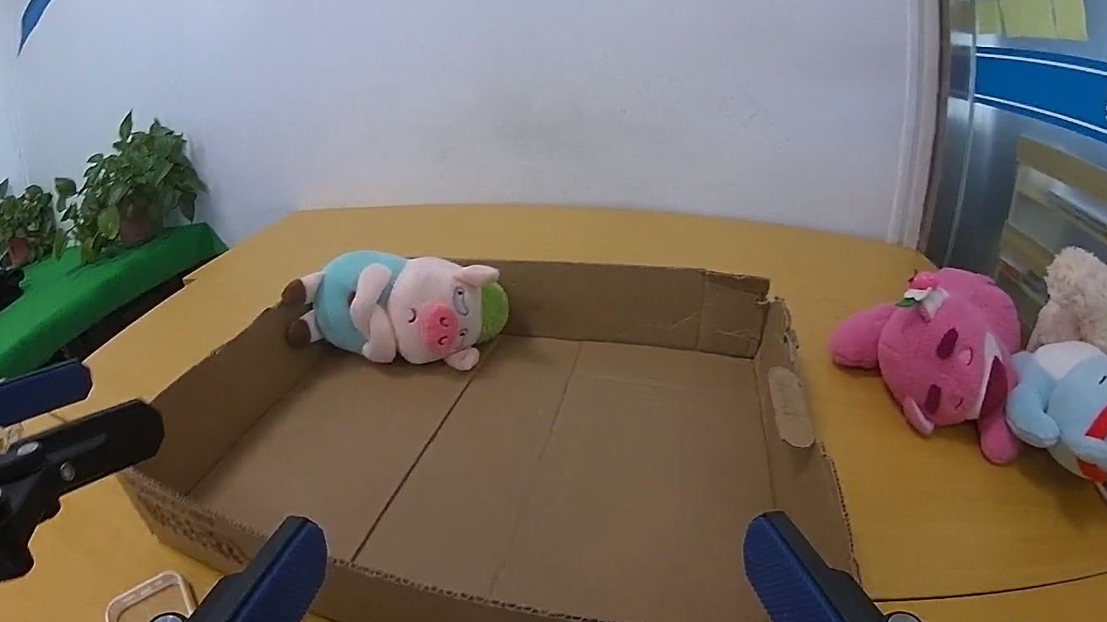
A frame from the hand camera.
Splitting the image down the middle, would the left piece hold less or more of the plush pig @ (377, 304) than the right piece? More
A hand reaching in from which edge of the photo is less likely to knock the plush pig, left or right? Right
